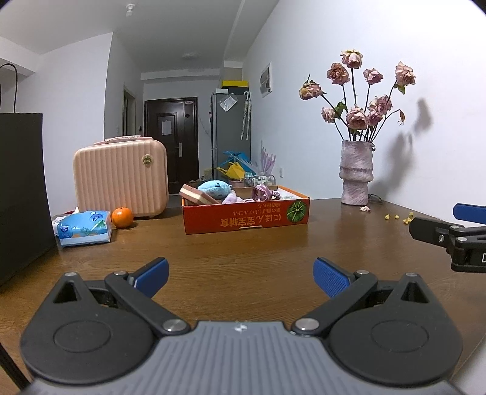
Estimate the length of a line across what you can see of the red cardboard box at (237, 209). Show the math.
Real size ~ 32.8 cm
Edge pixels: (183, 216), (309, 202)
Size in the image = sqrt((309 - 183)**2 + (216 - 202)**2) = 127 px
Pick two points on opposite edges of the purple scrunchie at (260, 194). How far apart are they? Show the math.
Real size ~ 7.1 cm
Edge pixels: (251, 192), (279, 192)
Size in the image = 279 - 251 = 28 px
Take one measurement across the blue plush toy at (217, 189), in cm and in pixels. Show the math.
Real size ~ 6.8 cm
Edge pixels: (205, 182), (227, 195)
Size in the image = sqrt((227 - 205)**2 + (195 - 182)**2) = 26 px
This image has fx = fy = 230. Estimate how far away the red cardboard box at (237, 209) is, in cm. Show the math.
Depth = focal length * real size / size in the image = 230 * 32.8 / 127 = 59.4 cm
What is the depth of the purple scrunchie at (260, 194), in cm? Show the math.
Depth = focal length * real size / size in the image = 230 * 7.1 / 28 = 58.3 cm
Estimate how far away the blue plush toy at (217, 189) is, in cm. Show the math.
Depth = focal length * real size / size in the image = 230 * 6.8 / 26 = 60.2 cm
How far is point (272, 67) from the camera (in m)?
2.15
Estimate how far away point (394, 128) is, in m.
0.77
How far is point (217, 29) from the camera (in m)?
2.53
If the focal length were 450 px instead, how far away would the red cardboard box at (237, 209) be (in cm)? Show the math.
Depth = focal length * real size / size in the image = 450 * 32.8 / 127 = 116.2 cm
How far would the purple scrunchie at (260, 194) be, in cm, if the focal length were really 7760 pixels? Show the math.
Depth = focal length * real size / size in the image = 7760 * 7.1 / 28 = 1967.7 cm
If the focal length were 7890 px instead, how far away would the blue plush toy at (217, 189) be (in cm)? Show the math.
Depth = focal length * real size / size in the image = 7890 * 6.8 / 26 = 2063.5 cm
